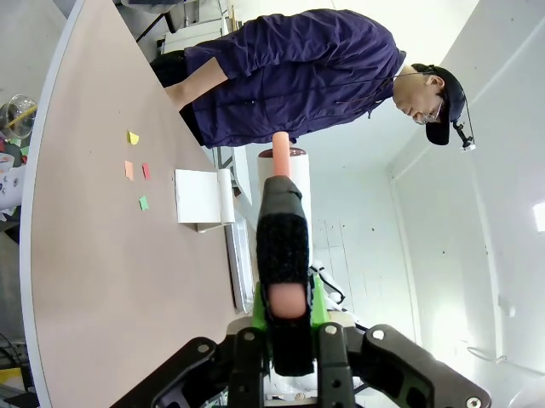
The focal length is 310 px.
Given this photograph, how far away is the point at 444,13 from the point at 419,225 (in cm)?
229.8

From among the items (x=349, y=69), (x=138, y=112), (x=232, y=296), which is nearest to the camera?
(x=138, y=112)

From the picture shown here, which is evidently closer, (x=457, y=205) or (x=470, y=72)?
(x=470, y=72)

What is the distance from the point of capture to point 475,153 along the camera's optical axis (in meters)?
2.137

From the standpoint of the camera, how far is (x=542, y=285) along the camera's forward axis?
1.487 m

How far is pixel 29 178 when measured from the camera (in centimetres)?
18.5

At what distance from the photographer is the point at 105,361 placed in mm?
242

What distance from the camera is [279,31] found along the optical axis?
0.655 m

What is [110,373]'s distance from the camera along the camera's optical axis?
0.799ft

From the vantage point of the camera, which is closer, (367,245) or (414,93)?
(414,93)

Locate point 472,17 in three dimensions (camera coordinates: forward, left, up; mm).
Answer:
(1709, -1539, 1614)

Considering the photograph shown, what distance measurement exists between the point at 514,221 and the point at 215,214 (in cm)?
218.4

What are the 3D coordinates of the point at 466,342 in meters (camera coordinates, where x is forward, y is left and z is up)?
(2.384, -1.782, -1.168)

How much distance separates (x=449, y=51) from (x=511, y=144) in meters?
1.067

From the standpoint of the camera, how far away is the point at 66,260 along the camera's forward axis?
0.219m

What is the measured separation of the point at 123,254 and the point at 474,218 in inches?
105.91

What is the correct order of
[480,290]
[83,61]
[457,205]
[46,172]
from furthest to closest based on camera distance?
[457,205]
[480,290]
[83,61]
[46,172]

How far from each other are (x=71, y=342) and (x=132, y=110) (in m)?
0.317

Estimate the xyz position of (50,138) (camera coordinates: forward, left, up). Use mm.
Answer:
(209, 197, 71)

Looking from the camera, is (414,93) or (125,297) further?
(414,93)

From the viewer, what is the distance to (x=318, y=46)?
681 mm

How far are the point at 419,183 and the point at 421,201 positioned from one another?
21.0cm

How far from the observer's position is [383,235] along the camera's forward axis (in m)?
3.840
